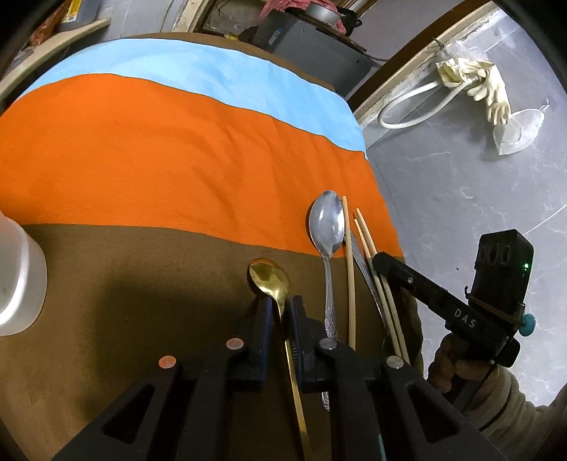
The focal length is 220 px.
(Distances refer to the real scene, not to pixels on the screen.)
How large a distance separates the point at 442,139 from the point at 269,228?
30.33 inches

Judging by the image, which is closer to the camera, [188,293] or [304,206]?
[188,293]

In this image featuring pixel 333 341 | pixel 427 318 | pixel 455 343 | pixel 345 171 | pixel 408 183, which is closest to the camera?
pixel 333 341

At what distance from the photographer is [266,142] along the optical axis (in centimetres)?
18.4

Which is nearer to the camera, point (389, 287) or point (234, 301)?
point (234, 301)

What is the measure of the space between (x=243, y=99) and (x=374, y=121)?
72.8cm

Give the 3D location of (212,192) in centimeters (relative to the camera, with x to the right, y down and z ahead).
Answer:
(-4.4, -3.6, 13.4)

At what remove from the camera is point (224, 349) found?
0.237 feet

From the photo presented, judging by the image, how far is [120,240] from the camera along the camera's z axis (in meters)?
0.093

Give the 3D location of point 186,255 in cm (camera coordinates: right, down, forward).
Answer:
(-5.0, 0.4, 11.0)

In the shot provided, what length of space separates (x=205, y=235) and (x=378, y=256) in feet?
0.465

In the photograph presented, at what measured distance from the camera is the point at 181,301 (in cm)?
9.9

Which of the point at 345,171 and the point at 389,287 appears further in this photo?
the point at 345,171

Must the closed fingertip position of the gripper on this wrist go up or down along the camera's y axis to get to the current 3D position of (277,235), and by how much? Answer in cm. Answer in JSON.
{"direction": "up", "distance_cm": 4.3}

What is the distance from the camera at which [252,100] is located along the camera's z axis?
0.654 feet

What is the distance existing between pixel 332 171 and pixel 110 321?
9.18 inches

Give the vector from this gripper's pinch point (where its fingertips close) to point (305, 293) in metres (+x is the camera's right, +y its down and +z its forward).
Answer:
(0.017, -0.005, 0.010)

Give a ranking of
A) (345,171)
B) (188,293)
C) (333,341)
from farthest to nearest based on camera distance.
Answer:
(345,171) > (188,293) > (333,341)

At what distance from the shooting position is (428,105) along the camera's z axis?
20.95 inches

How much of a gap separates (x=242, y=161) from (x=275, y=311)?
113 millimetres

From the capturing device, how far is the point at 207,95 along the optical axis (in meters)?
0.167

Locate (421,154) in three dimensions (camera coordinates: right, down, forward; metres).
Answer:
(0.505, -0.334, 0.611)

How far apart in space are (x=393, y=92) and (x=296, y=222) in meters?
0.791

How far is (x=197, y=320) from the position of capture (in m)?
0.100

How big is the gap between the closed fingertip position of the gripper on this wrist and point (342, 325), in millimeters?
51

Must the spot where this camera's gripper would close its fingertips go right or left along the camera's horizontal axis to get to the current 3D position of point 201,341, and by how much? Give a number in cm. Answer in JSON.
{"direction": "left", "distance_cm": 3.9}

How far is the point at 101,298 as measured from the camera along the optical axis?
0.254 ft
